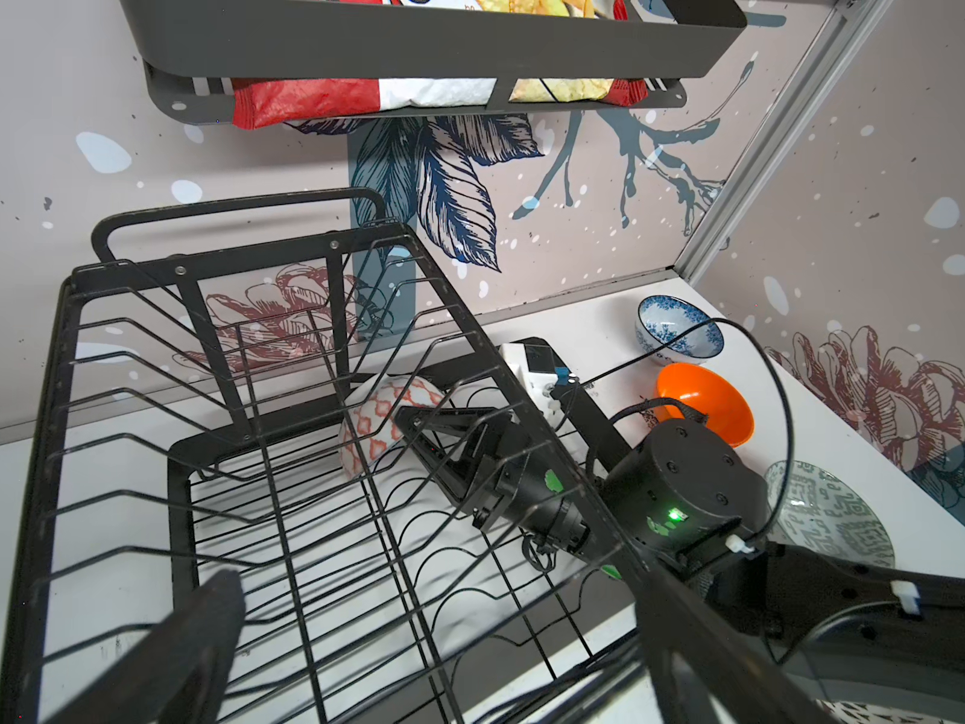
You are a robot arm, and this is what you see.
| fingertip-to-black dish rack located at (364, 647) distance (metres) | 0.290 |
